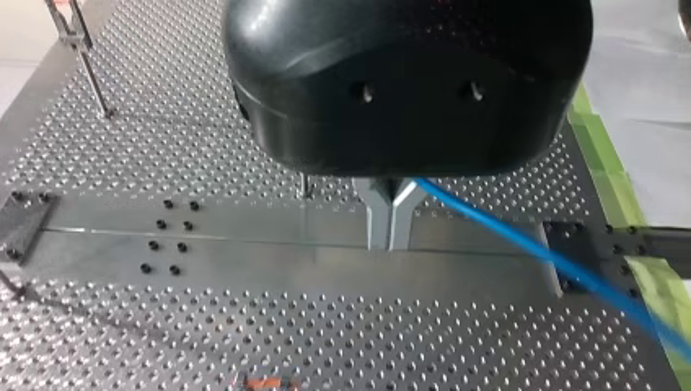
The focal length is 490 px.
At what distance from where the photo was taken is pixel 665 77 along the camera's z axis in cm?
82.2

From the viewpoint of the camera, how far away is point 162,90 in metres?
0.722

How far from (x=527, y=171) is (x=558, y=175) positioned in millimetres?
41

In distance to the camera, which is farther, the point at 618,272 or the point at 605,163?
the point at 605,163

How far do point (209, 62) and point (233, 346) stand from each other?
1.555 ft

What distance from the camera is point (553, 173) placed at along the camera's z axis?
2.163ft

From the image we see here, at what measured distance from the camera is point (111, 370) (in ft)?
1.511

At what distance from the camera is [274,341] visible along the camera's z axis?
487 mm

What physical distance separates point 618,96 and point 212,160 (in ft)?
2.041

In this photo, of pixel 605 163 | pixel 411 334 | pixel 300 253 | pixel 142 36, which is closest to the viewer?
pixel 411 334

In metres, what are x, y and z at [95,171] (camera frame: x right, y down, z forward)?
(-0.314, -0.043, 0.615)

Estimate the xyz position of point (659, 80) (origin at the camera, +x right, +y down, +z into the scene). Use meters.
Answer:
(0.507, -0.206, 0.814)

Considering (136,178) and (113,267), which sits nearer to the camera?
(113,267)

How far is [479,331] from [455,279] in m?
0.063

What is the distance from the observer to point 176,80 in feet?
2.422

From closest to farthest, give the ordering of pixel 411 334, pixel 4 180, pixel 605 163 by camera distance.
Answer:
1. pixel 411 334
2. pixel 4 180
3. pixel 605 163

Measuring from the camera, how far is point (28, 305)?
0.496 m

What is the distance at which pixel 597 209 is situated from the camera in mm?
622

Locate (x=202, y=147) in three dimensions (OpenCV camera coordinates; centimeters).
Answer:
(-19.3, -7.8, 65.3)

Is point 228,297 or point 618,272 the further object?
point 618,272

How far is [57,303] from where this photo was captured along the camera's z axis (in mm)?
499

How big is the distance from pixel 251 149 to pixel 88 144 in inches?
8.19

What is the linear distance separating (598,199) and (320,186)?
0.355 metres
